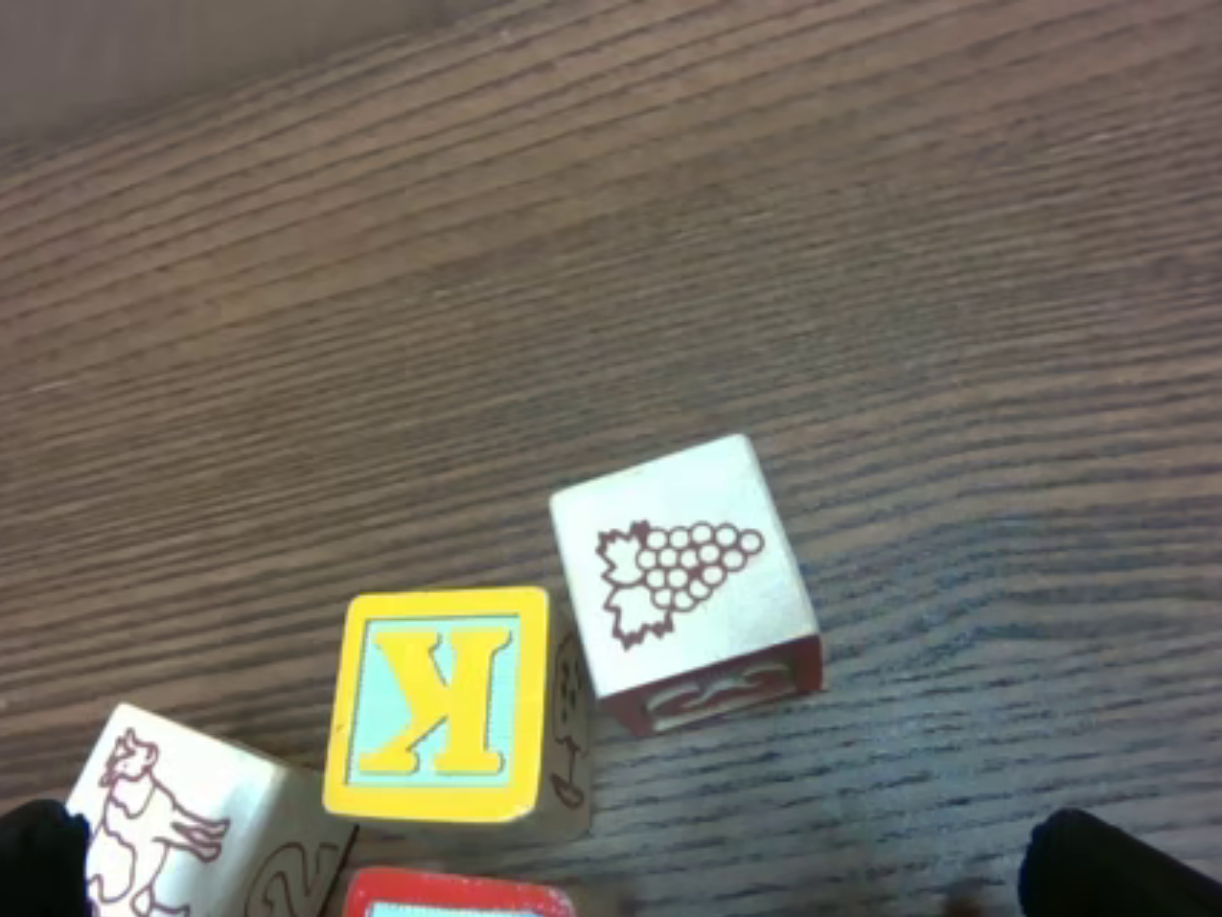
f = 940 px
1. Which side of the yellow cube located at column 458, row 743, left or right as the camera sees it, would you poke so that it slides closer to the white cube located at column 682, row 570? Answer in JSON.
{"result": "left"}
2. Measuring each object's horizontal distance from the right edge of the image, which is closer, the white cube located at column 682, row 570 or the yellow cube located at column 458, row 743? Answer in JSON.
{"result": "the white cube"}
